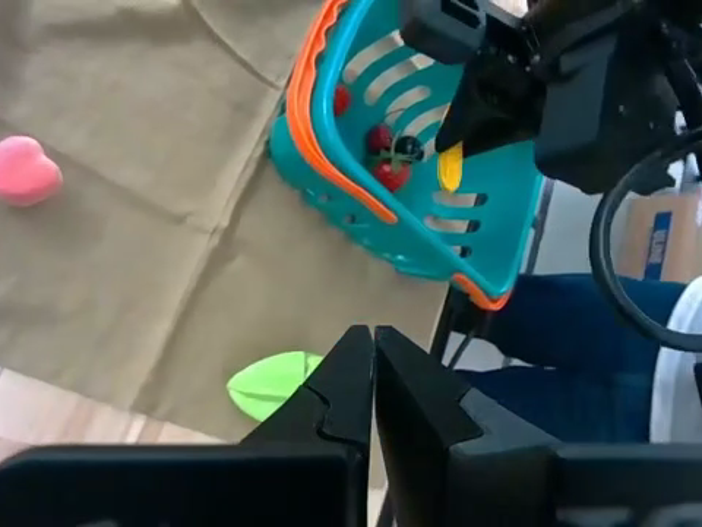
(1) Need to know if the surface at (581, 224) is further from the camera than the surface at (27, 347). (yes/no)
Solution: yes
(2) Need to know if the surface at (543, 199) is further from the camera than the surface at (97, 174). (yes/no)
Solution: yes
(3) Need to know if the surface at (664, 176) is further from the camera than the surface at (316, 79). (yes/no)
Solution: no
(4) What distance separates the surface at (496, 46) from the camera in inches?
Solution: 9.2 inches
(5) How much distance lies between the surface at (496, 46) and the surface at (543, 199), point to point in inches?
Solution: 92.7 inches
